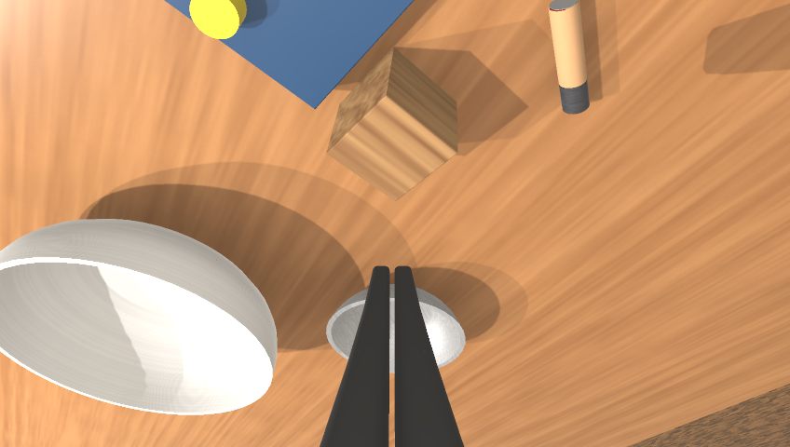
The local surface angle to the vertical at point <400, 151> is 90°.
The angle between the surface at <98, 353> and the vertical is 26°.
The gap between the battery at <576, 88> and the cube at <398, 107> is 1.6 inches.
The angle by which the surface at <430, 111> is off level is 90°.
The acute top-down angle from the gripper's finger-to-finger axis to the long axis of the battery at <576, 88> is 70°.
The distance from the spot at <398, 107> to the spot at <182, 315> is 9.4 inches.
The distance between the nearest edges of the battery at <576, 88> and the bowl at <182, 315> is 6.8 inches.
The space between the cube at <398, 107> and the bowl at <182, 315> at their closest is 3.7 inches.
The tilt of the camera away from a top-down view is 46°.
